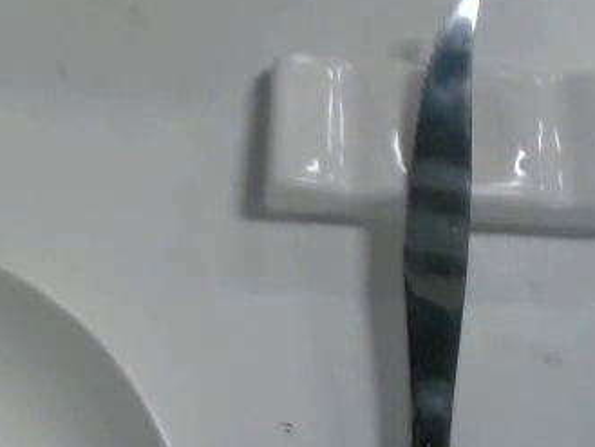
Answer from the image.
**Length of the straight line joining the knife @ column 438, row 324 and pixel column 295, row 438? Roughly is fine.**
5cm.

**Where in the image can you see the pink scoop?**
I don't see any pink scoop in this image.

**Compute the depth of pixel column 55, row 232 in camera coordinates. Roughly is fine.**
30cm.

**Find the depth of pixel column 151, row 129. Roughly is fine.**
31cm.

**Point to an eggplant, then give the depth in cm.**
I don't see an eggplant.

